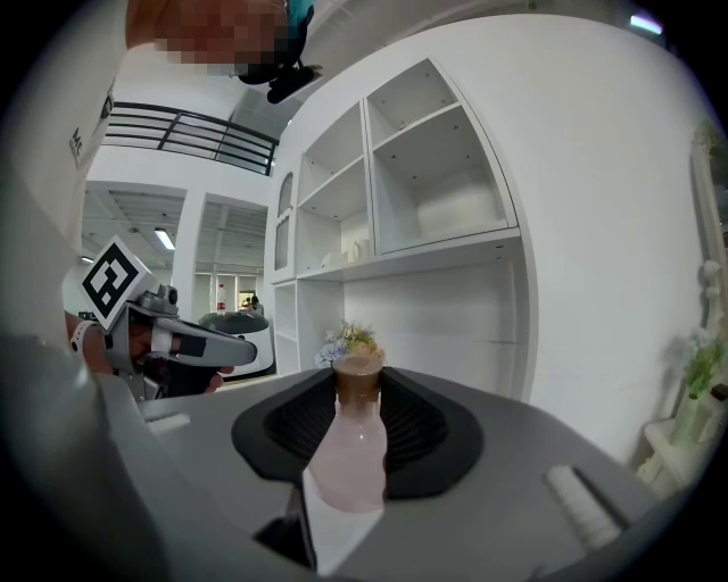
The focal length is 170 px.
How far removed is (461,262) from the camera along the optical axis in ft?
1.390

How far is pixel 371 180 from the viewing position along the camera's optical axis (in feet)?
1.323

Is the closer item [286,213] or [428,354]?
[428,354]

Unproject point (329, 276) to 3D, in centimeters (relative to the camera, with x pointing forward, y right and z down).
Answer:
(63.8, -12.8, -4.0)

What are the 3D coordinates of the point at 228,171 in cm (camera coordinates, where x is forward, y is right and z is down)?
(144.0, -155.4, -133.9)

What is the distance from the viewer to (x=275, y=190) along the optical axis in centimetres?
166.5

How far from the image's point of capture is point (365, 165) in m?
0.418

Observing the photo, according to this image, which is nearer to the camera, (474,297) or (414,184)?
(474,297)

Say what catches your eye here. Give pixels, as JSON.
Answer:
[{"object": "container", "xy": [347, 459]}]

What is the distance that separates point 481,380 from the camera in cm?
41.7

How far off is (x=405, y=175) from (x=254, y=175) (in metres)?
2.135

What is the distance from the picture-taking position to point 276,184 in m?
1.655

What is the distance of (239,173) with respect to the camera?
5.057 feet

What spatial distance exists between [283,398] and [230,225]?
3.320m

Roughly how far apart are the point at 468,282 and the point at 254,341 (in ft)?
4.222

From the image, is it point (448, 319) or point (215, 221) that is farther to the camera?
point (215, 221)

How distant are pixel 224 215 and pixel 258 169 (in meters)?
0.833

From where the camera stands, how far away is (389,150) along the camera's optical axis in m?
0.397
